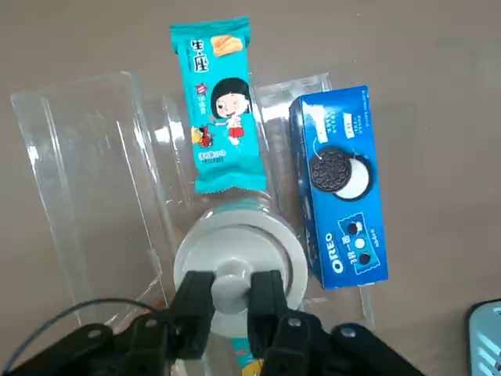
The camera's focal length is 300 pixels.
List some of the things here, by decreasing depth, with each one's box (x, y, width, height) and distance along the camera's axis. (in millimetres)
- clear plastic tray: [144, 74, 230, 300], 338 mm
- clear plastic tray: [12, 73, 162, 257], 333 mm
- blue Oreo box: [290, 86, 98, 203], 262 mm
- teal snack packet: [170, 17, 96, 176], 210 mm

